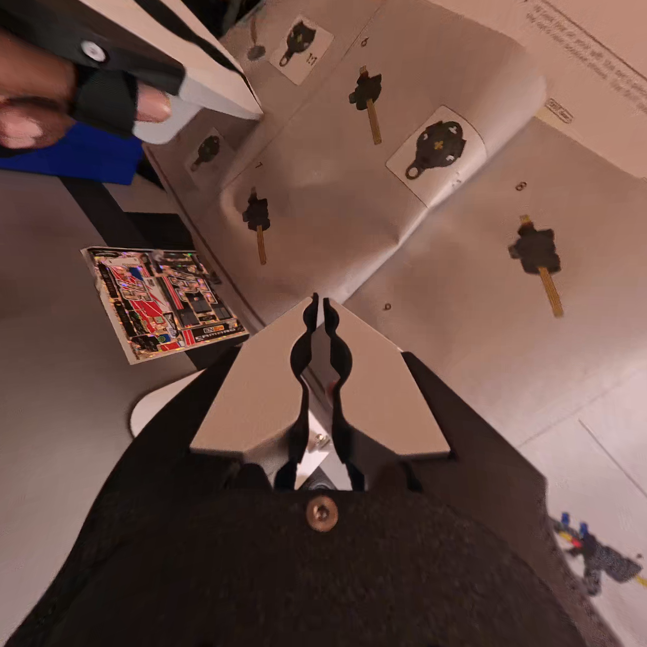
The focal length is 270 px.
Query: What is the distance between the surface at column 450, row 78 and the surface at column 486, row 37, measured point to point? Use mm.
Result: About 22 mm.
Query: Measure how far the surface at column 240, row 154 and the surface at column 448, row 636 are from each other. Use mm.
Result: Close to 229 mm.
Query: The surface at column 155, row 378 is further than the surface at column 450, row 78 by how much? Use mm.
Result: Roughly 145 mm farther from the camera.
Query: What's the distance to the surface at column 240, row 154 from the camera position? Use mm.
Result: Approximately 186 mm.
Query: camera to the surface at column 486, row 37 distance pls
Use mm.
Result: About 132 mm from the camera.
Query: which is nearer, the surface at column 448, row 636 or the surface at column 517, row 154
Result: The surface at column 448, row 636 is nearer.
Query: How far is the surface at column 179, row 169 away from the surface at column 517, row 154? Use mm.
Result: That's roughly 223 mm.
Query: Let me know whether the surface at column 179, row 169 is farther from the camera than 440 mm.
Result: No.
